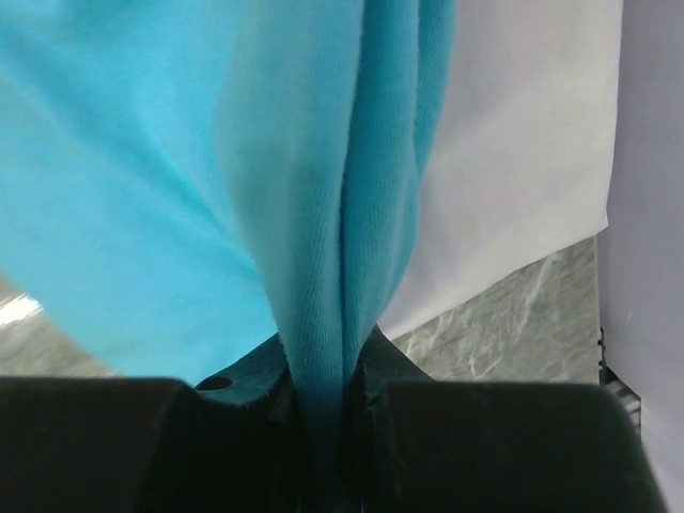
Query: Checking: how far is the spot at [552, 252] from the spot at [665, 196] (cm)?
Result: Best guess: 7.8 cm.
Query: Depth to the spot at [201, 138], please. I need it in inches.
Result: Its depth is about 6.6 in.
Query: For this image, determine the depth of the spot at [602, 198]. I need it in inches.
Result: 9.9 in.
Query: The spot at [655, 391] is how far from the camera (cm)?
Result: Roughly 36.8 cm from the viewpoint.
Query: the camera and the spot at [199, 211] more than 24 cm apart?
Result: no
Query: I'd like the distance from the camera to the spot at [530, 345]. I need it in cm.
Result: Around 32.1 cm.
